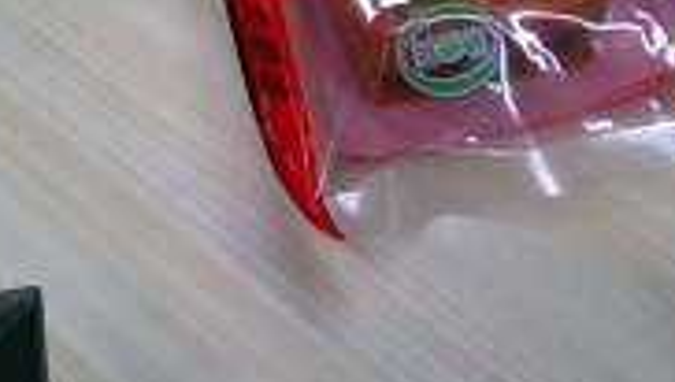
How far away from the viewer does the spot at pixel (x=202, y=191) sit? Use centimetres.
about 15.1 centimetres
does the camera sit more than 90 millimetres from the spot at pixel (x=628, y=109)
yes
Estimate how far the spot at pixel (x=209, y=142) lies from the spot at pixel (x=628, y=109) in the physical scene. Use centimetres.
about 8.0 centimetres
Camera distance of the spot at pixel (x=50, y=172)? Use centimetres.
about 15.5 centimetres
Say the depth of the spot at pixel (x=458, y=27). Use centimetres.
about 15.1 centimetres
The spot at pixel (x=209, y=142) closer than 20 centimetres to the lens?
yes
